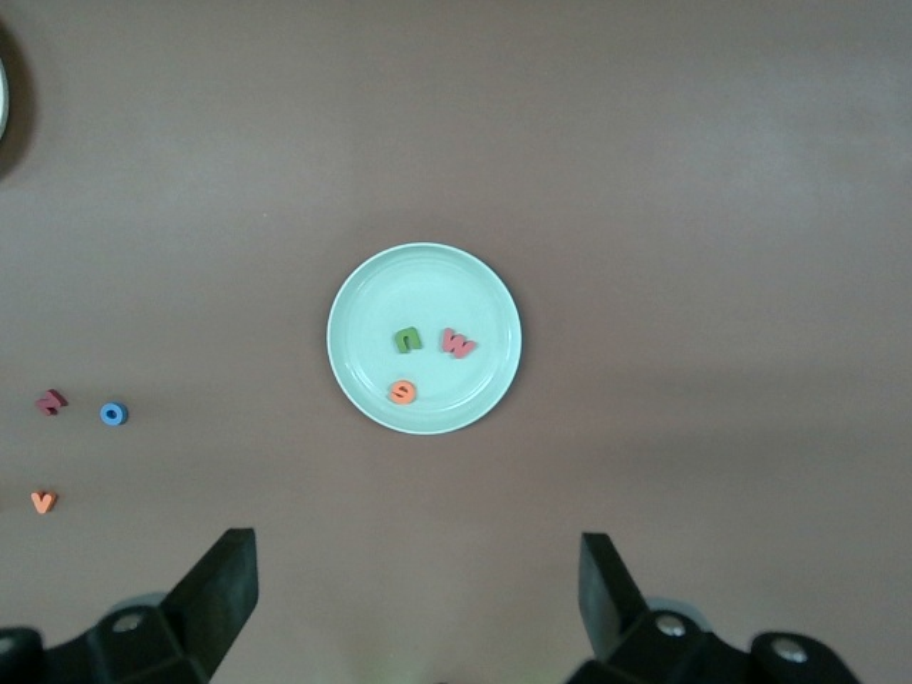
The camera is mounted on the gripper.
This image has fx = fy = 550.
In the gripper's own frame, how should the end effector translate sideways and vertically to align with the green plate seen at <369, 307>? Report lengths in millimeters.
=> The alignment correction needed for the green plate seen at <369, 307> in the gripper's frame is 79 mm left and 50 mm up.
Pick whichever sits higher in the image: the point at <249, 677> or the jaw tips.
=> The jaw tips are higher in the image.
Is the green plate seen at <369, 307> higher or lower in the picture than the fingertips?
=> In the picture, the green plate seen at <369, 307> appears higher than the fingertips.
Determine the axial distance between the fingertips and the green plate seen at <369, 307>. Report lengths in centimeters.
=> 42.4 cm.
